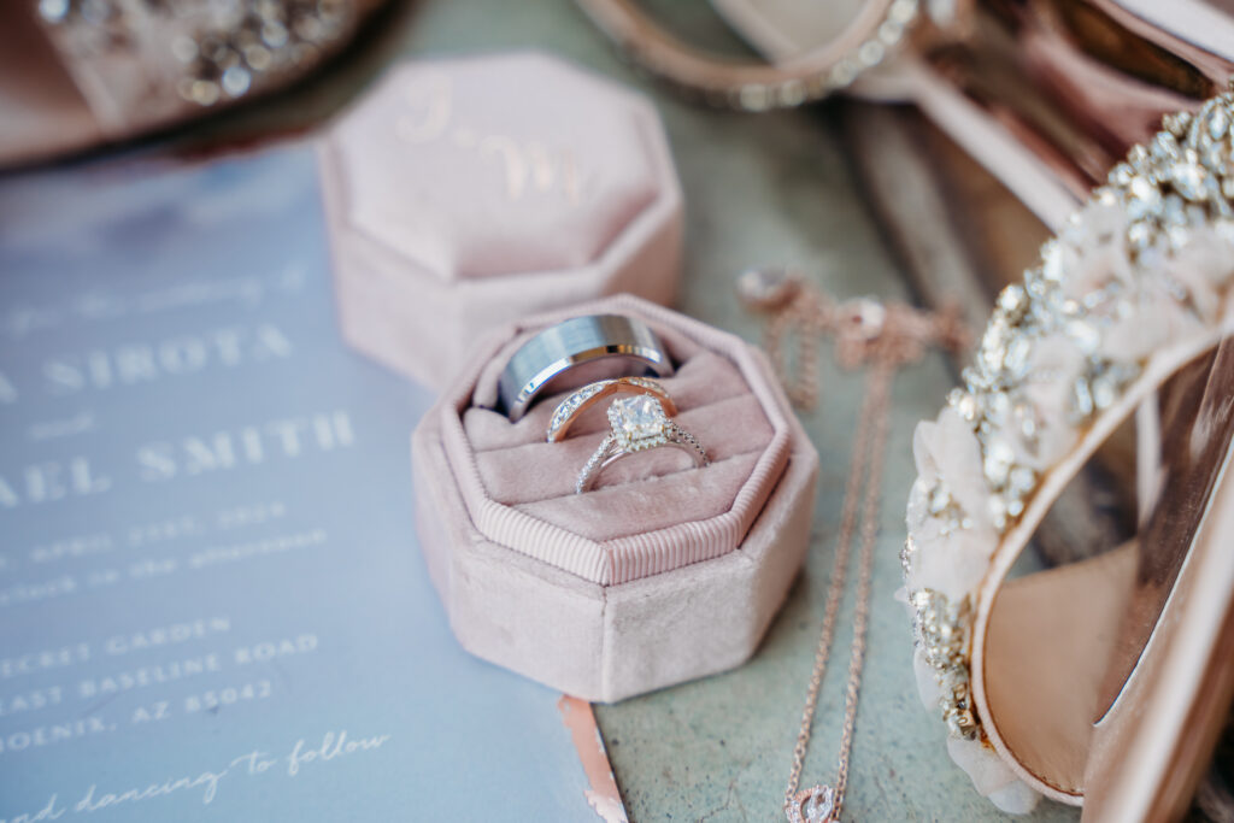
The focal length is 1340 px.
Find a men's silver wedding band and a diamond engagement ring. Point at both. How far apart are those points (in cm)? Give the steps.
Men's silver wedding band: pixel (577, 353), depth ≈ 18.6 cm
Diamond engagement ring: pixel (636, 438), depth ≈ 17.7 cm
Offset across the image ≈ 1.4 cm
Depth offset = 18.6 - 17.7 = 0.9 cm
Distance = √(offset across the image² + depth offset²) = √(1.4² + 0.9²) = 1.7 cm
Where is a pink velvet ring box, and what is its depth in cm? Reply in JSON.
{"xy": [620, 535], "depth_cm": 17.6}
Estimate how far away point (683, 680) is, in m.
0.19
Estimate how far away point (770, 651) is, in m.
0.20
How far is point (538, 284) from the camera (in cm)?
21.4
